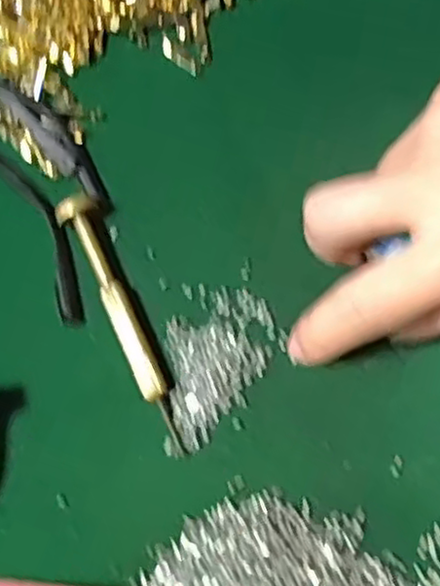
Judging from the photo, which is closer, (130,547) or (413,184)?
(413,184)

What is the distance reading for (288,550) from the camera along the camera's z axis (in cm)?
23.2

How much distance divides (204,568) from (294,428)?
0.054 m

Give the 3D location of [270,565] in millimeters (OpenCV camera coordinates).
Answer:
(15, 85, 228)

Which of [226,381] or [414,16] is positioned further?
[414,16]

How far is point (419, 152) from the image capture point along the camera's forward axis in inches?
8.34

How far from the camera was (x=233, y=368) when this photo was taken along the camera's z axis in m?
0.251

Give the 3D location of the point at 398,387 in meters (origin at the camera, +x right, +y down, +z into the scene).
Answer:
(0.061, 0.032, 0.253)

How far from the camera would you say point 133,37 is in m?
0.283

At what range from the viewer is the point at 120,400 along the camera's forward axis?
249mm

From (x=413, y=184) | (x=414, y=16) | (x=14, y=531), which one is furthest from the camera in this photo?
(x=414, y=16)

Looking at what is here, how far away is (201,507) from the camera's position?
9.38 inches

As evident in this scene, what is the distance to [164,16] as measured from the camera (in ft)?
0.933

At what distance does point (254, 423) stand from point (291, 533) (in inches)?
1.44

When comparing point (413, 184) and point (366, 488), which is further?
point (366, 488)

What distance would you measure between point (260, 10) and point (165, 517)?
20.1cm

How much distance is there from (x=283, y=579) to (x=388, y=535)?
0.038 meters

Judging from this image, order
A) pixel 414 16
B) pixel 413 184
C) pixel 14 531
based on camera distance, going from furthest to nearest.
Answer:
pixel 414 16, pixel 14 531, pixel 413 184

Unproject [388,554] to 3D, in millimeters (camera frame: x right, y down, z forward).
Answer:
(54, 84, 236)

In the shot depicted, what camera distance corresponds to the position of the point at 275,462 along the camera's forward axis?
244 mm

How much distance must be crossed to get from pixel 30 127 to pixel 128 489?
0.138 meters

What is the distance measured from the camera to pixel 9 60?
0.911 ft

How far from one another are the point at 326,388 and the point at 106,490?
8.2cm
